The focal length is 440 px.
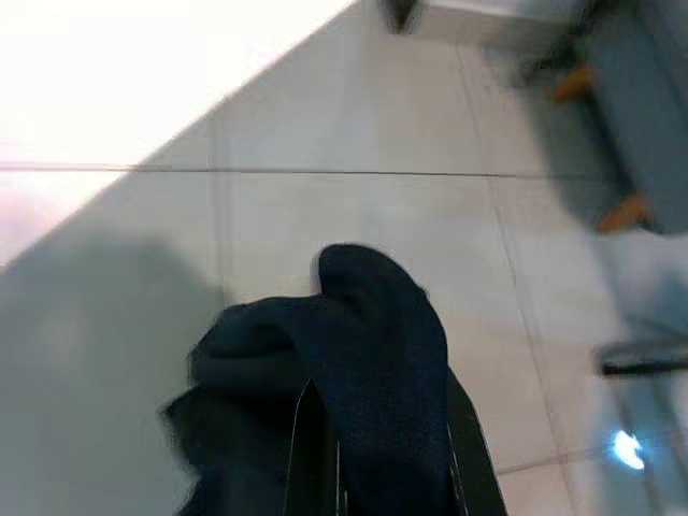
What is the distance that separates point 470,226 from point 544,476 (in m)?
0.490

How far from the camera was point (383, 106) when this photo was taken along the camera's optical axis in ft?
3.085

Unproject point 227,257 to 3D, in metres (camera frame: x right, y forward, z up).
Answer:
(-0.210, 0.764, -0.001)

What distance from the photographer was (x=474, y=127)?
3.284ft

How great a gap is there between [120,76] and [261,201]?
35.0cm

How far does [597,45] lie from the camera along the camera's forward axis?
0.896 metres

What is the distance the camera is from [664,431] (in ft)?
2.948

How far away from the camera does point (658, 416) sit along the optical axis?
0.904m

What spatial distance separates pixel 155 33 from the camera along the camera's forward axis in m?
0.852

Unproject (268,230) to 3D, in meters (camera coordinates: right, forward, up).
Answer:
(-0.144, 0.797, 0.048)

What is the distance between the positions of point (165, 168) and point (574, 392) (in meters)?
0.891

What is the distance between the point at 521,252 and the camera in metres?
0.928

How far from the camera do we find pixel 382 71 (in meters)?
0.971

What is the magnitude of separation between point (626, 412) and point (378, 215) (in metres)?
0.642

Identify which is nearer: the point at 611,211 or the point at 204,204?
the point at 204,204

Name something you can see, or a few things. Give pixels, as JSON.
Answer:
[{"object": "soft dark garment", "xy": [354, 355]}]
